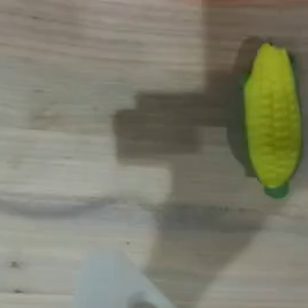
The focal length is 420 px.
**Question:** how wide the vegetable at pixel 272,113 is in centimetres? Digits only.
**Answer:** 3.2

**Question:** Need to know how long the vegetable at pixel 272,113 is before moving on. Measure in centimetres. Digits only.
**Answer:** 9.1

